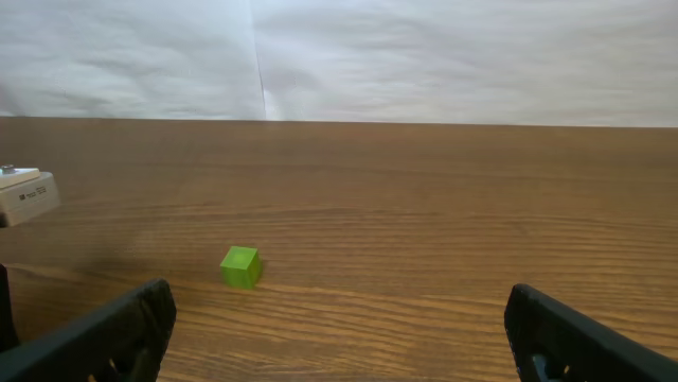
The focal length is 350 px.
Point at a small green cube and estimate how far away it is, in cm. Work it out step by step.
Position in the image: (241, 264)
Edge pixels: (220, 265), (260, 269)
Span in pixels = sqrt((260 - 220)^2 + (269 - 265)^2) = 40 px
True span ≈ 3.6 cm
Distance from the camera = focal length * true span / span in pixels = 350 * 3.6 / 40 = 31.5 cm
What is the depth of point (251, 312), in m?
0.298
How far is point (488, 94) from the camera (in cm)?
58.2
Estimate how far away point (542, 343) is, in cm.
8.2
